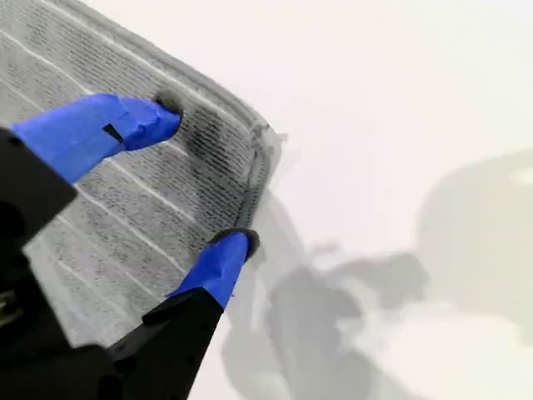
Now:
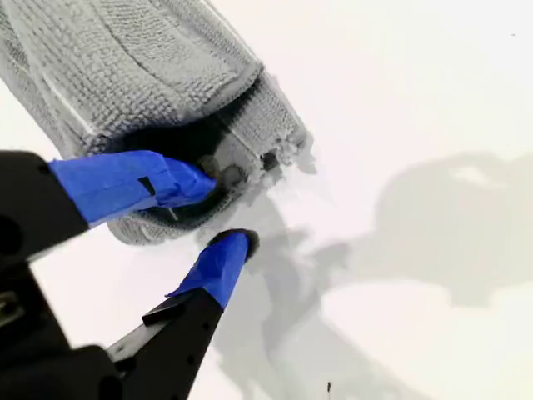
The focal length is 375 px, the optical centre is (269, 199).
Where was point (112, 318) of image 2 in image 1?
out of view
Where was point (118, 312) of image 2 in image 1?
out of view
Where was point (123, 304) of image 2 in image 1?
out of view
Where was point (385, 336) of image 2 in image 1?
out of view
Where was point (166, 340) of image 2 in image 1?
on the gripper
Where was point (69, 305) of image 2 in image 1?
out of view
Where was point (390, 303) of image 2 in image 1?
out of view
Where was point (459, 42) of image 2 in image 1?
out of view
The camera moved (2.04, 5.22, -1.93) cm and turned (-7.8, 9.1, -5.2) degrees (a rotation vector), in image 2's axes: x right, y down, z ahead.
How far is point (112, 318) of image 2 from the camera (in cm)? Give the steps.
In image 1: out of view, so can't triangulate
Estimated depth ≈ 19.9 cm
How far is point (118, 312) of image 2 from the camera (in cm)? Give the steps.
In image 1: out of view, so can't triangulate
Estimated depth ≈ 19.7 cm
